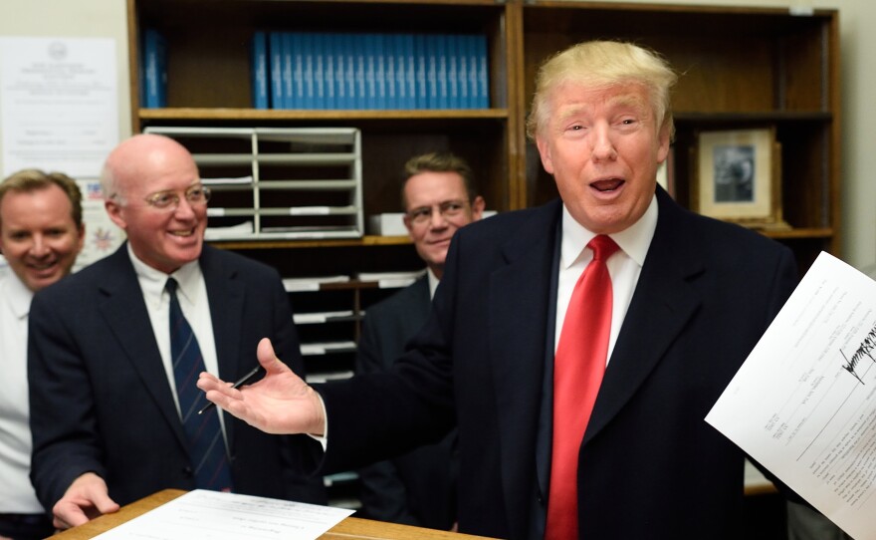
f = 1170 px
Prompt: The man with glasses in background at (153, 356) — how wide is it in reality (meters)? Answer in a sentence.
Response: I'd estimate 0.60 metres.

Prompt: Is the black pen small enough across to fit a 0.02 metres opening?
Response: Yep.

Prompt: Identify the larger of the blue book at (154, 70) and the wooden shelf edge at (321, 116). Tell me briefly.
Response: Probably the wooden shelf edge.

